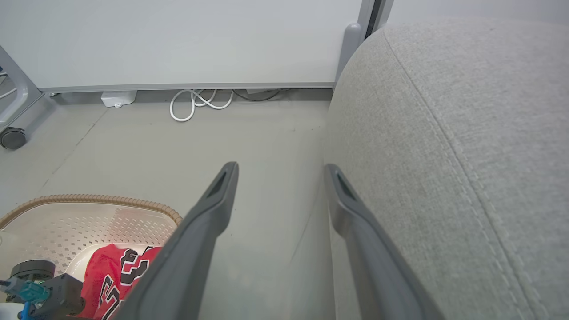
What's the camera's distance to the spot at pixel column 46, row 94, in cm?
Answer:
About 69.5 centimetres
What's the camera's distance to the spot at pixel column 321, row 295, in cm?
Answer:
About 37.5 centimetres
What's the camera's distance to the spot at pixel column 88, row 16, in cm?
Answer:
About 49.5 centimetres
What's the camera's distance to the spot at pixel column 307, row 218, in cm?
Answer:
About 46.7 centimetres
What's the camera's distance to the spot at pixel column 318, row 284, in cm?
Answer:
About 38.7 centimetres
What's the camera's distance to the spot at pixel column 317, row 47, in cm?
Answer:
About 57.0 centimetres
